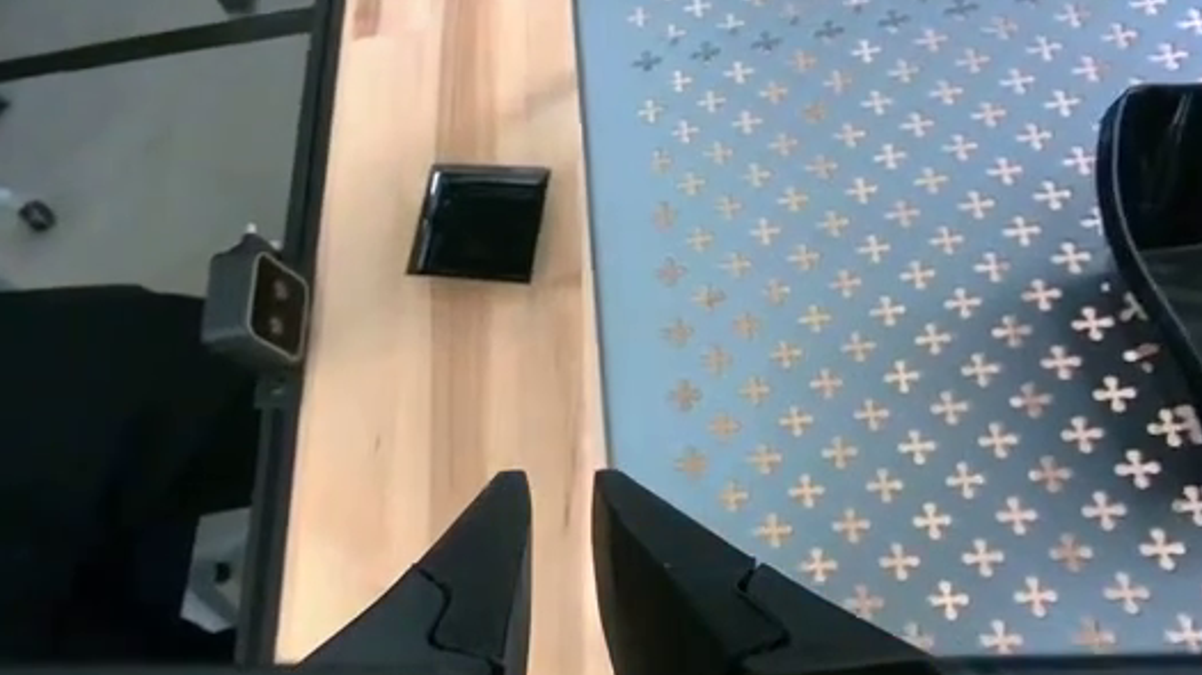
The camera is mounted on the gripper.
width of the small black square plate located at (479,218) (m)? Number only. 0.062
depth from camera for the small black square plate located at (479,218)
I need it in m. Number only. 0.373
